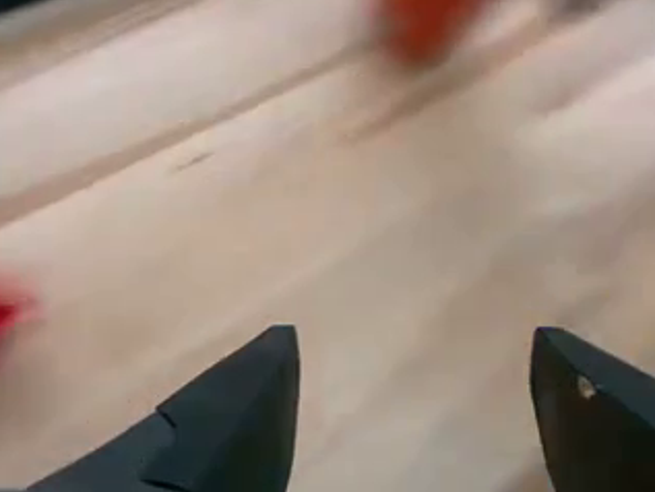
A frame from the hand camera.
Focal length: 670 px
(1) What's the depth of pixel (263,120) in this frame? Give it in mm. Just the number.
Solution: 346
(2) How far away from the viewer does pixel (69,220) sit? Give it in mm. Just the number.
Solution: 301
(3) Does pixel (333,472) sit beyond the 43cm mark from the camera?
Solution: No
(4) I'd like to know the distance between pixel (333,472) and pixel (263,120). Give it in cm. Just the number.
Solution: 18
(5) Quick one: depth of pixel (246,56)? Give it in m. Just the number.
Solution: 0.36
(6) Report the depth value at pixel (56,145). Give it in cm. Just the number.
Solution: 31
